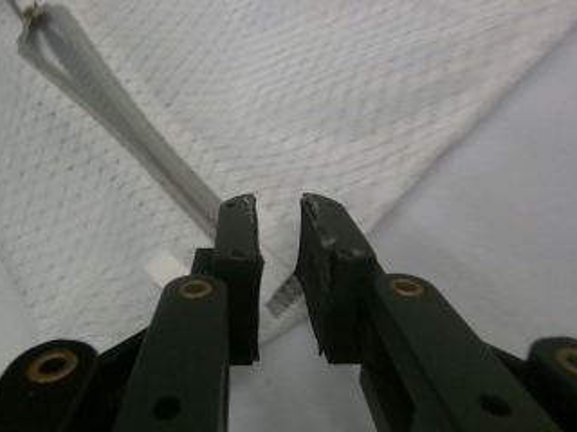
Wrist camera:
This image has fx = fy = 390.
Q1. Find the zipper and give the pixel. If something is missing from the image, reply "can't see it".
A1. <136, 126>

Q2. how about the small white tag at <164, 269>, is it farther than 5 cm from the camera
If something is missing from the image, reply "can't see it".
A2. Yes

Q3. What distance is the spot at <163, 188> from the camera at? Report lengths in centimetres.
A3. I'd say 13.2 cm.

Q4. bag visible?
A4. Yes

